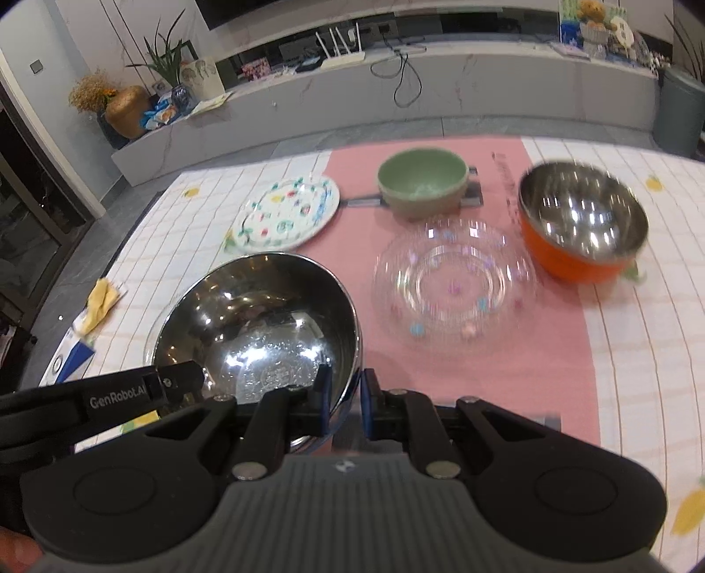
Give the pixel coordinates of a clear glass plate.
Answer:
(454,281)

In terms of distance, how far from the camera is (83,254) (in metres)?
1.550

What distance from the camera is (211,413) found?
0.080 m

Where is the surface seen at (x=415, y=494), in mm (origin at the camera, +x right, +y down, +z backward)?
(12, 34, -49)

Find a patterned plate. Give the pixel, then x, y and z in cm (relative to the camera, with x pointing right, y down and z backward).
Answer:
(289, 211), at (-7.3, -10.8, -40.4)

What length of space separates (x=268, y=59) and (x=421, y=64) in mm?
803

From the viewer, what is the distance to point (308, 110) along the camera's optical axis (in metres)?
1.300

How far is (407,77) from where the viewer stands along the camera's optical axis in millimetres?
1094

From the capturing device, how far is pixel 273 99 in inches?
50.14

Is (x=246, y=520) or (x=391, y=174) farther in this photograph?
(x=391, y=174)

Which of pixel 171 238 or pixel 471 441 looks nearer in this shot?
pixel 471 441

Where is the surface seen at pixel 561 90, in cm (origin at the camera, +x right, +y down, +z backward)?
(88.2, -85.4, -94.7)

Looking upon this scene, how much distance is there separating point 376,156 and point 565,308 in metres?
0.323

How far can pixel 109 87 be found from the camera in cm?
138.2

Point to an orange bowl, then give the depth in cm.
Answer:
[582, 220], 24.0 cm

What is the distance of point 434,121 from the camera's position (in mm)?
1213

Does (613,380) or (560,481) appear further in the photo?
(613,380)

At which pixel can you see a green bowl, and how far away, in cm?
(421, 182), 34.5 cm

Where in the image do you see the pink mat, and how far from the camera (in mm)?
(485, 379), 230 mm

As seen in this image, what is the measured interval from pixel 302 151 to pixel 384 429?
142.4 cm

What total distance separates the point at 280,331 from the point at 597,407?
0.776ft

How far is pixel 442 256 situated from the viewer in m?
0.306
